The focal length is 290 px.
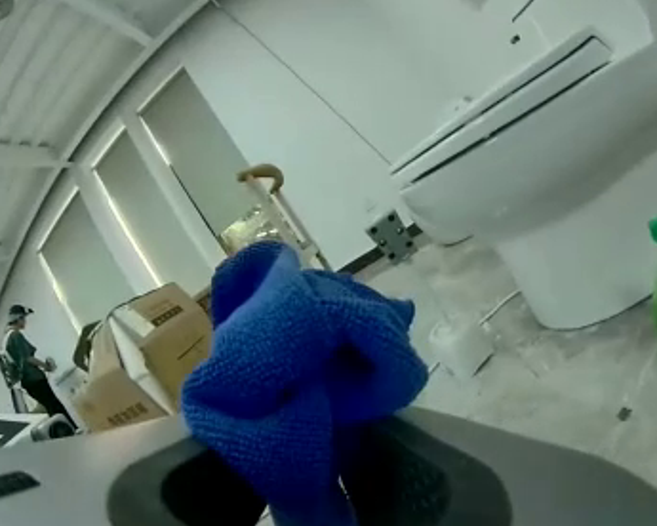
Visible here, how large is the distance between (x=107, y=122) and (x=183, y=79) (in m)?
0.93

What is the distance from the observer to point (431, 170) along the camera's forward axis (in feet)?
1.36

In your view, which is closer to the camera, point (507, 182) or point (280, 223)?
point (507, 182)

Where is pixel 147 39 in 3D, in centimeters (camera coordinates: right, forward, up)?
(-150.6, 180.3, 188.7)

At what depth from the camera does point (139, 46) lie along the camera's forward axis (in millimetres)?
1889

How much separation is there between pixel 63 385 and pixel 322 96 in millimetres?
4309

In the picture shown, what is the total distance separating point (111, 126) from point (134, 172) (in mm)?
531

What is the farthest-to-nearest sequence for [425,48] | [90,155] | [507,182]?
[90,155]
[425,48]
[507,182]

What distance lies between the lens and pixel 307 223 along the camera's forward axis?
2212 mm

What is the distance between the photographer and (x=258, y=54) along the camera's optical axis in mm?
1973

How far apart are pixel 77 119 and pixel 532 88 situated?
11.569 ft

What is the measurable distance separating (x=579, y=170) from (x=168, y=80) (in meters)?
3.09

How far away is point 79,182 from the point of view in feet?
8.08

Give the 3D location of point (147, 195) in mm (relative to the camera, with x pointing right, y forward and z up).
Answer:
(-1756, 2484, 658)

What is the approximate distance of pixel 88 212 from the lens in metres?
2.60

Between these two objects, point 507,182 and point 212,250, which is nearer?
point 507,182

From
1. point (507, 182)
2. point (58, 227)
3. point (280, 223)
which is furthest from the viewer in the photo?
point (58, 227)

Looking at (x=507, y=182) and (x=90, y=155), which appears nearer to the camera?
(x=507, y=182)

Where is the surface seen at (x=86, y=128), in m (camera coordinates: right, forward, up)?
(-2.365, 2.161, 1.320)

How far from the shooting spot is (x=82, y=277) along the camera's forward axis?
280.9 cm

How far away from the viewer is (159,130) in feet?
7.80

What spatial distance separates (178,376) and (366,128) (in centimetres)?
192.7

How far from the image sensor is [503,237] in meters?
0.46
